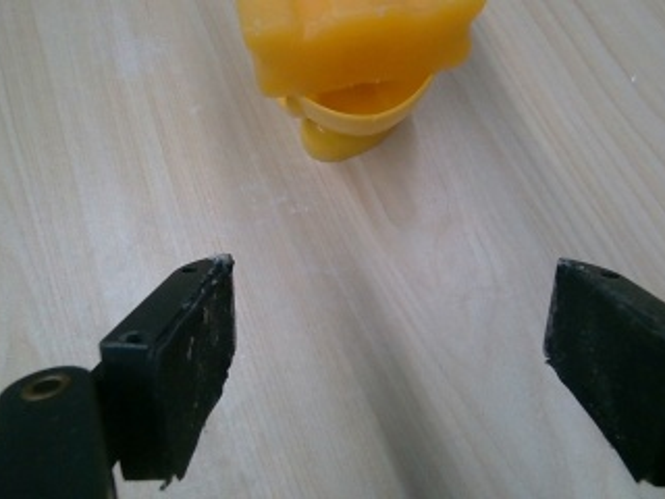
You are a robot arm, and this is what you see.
Q: Which is the far one, the toy at pixel <358, 63> or pixel <632, 398>?
A: The toy at pixel <358, 63>.
Q: Which is the far one, pixel <327, 462> or pixel <609, 138>?
A: Pixel <609, 138>.
Q: Which is the far one, pixel <82, 445> or pixel <262, 240>?
A: Pixel <262, 240>.
Q: Which is the far one, pixel <142, 267> or pixel <601, 445>?
A: Pixel <142, 267>.
